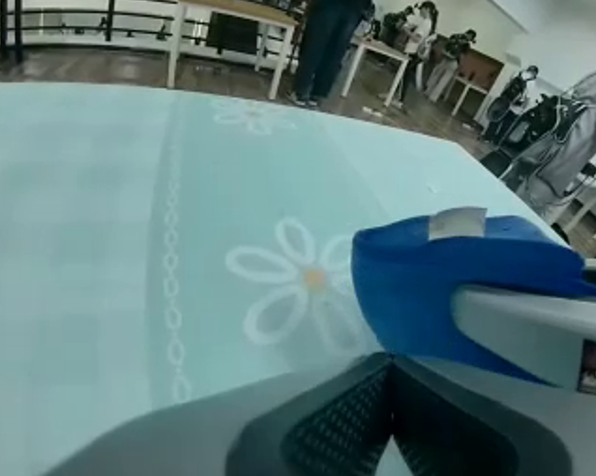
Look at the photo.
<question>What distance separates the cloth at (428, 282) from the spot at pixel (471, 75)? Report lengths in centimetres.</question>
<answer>Close to 661.9 centimetres.</answer>
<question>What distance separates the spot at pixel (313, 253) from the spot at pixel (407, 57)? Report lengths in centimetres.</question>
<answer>Close to 398.6 centimetres.</answer>
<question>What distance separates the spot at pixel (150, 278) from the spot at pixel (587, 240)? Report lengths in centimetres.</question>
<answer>Close to 414.4 centimetres.</answer>
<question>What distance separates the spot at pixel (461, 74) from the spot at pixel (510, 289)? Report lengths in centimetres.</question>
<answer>Close to 675.6 centimetres.</answer>
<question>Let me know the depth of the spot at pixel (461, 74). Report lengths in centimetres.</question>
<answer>Roughly 480.2 centimetres.</answer>
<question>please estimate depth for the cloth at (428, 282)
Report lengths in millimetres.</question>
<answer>Estimated at 139 millimetres.</answer>
